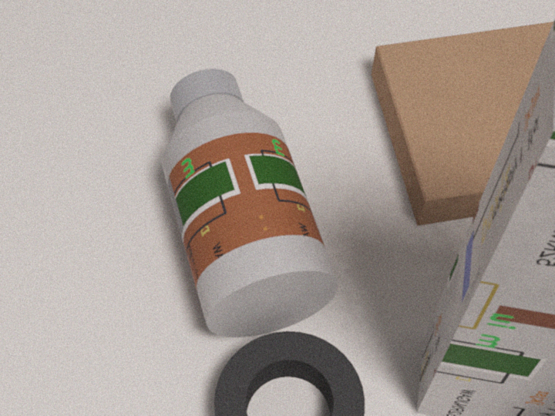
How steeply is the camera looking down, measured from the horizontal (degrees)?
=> 60
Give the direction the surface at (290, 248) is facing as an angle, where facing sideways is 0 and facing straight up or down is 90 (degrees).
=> 68
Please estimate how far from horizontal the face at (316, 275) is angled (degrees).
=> 89
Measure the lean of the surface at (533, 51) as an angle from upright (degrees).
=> 90
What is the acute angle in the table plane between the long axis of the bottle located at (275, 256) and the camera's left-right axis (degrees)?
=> 73
